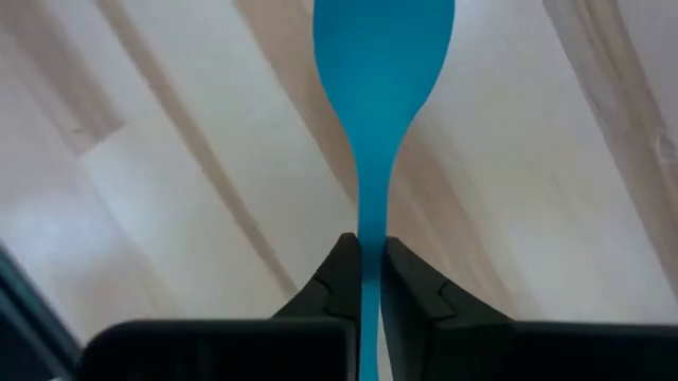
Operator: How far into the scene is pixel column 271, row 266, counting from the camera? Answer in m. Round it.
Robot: around 0.14 m
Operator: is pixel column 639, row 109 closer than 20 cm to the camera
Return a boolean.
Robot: true
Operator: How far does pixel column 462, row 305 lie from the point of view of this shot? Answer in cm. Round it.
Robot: around 6 cm
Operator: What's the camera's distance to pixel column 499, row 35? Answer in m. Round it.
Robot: around 0.12 m
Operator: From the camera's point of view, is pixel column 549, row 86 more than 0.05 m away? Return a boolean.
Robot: true
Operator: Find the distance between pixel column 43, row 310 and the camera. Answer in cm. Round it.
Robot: around 15 cm
